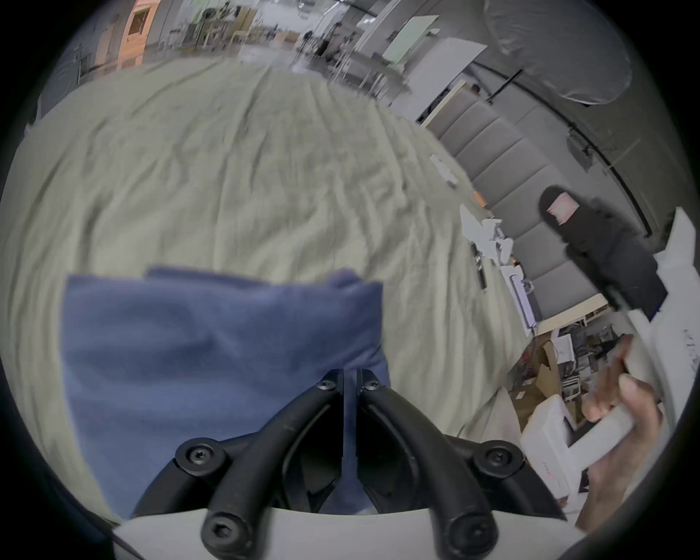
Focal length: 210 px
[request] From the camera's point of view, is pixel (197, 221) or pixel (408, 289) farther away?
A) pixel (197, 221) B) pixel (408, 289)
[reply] B)
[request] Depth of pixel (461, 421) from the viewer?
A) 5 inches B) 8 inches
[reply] B)
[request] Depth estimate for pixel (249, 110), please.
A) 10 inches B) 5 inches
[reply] A)
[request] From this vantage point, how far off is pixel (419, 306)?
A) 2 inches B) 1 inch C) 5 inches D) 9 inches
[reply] D)
